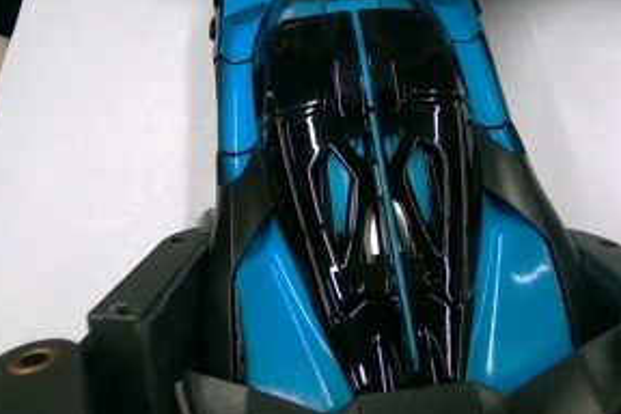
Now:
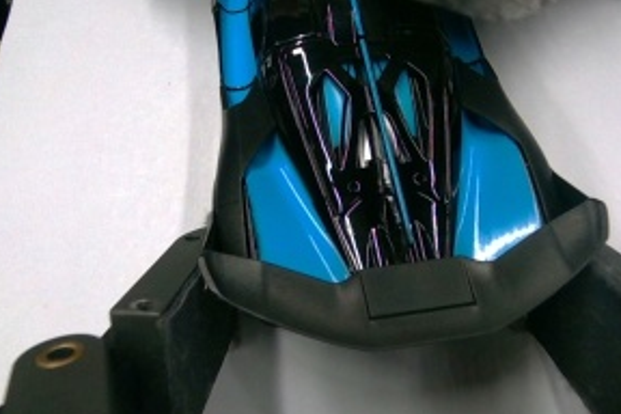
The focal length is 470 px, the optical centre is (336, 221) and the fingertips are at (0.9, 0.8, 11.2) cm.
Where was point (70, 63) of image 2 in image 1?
[72, 78]
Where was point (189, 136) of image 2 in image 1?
[187, 162]
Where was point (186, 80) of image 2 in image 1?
[188, 101]
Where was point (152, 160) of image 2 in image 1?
[148, 186]
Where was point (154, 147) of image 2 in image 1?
[151, 172]
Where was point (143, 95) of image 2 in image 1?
[144, 116]
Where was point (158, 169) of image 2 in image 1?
[154, 196]
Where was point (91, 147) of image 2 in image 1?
[89, 169]
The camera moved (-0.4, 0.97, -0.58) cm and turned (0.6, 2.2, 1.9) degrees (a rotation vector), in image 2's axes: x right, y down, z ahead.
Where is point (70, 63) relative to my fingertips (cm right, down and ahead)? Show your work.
Match in image 1: (72, 78)
Lens distortion: small
With the camera's turn undone = (72, 78) rotated by (-0.6, -2.2, -1.9) degrees = (44, 89)
Disparity in x = 44 − 70 = -26 px
Pixels from centre = 44 − 336 = -292 px
Depth = (focal length × move right − pixels from centre × move ahead) / disparity = (470 × (-0.4) − (-292) × (-0.58)) / (-26) = (-188 − 169.36) / (-26) = -357.36 / (-26) = 13.7 cm
Right of the camera ≈ -7.9 cm
Down from the camera ≈ -4.7 cm
Offset = (right, down, depth) − fingertips = (-7.9, -4.7, 13.7) − (0.9, 0.8, 11.2) = (-8.8, -5.5, 2.5) cm
Between the fingers? no
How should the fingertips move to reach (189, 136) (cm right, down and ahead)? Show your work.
Match in image 1: (187, 162)
Lens distortion: small
With the camera's turn undone = (187, 162) rotated by (-0.6, -2.2, -1.9) degrees = (165, 172)
Disparity in y = 172 − 136 = 36 px
Pixels from centre = 172 − 221 = -49 px
Depth = (focal length × move down − pixels from centre × move ahead) / disparity = (470 × 0.97 − (-49) × (-0.58)) / 36 = (455.9 − 28.42) / 36 = 427.48 / 36 = 11.9 cm
Right of the camera = (x − centre x) × depth / focal length = (189 − 336) × 11.9 / 470 = -3.7 cm
Down from the camera = (y − centre y) × depth / focal length = (136 − 221) × 11.9 / 470 = -2.2 cm
Offset = (right, down, depth) − fingertips = (-3.7, -2.2, 11.9) − (0.9, 0.8, 11.2) = (-4.6, -3.0, 0.7) cm
Between the fingers? no
